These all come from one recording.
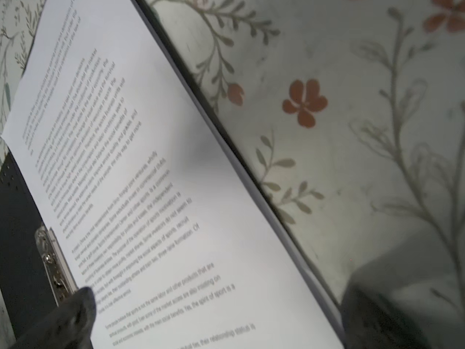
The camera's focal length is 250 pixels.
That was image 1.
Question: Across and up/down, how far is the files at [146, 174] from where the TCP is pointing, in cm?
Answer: 4.4 left; 1.1 up

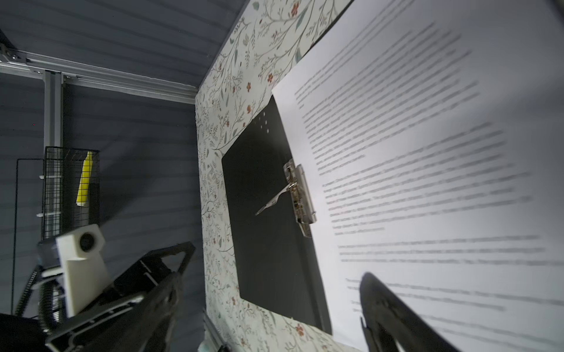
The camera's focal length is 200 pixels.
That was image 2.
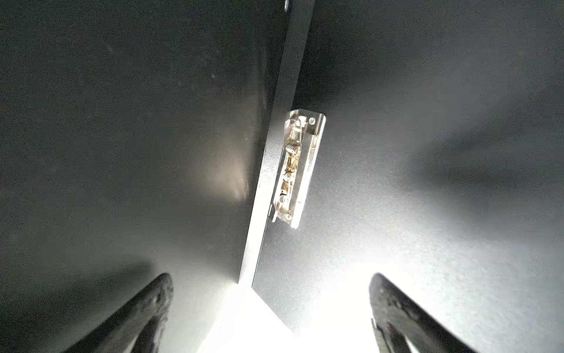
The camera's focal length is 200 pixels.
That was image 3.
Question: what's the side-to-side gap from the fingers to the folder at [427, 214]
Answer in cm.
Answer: 9.6 right

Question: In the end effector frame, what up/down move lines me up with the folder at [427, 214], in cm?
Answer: 1.2 up

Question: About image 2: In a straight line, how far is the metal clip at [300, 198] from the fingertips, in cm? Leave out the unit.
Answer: 17.5

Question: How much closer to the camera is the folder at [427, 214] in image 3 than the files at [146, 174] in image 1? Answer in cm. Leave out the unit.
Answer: 3.3

